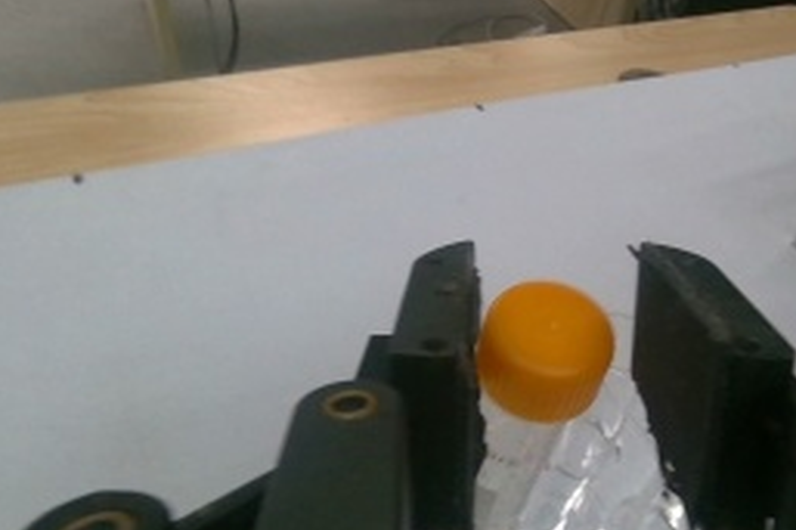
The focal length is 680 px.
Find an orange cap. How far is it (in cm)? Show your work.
Position in the image: (546, 336)
Endpoints: (522, 417), (565, 287)
Span in pixels = √((565 - 522)² + (417 - 287)²) = 137 px
Actual span ≈ 1.9 cm
Distance = focal length · actual span / span in pixels = 680 · 1.9 / 137 = 9.4 cm
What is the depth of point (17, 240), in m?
0.259
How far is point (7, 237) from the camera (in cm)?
26.0
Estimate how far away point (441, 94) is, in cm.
41.9
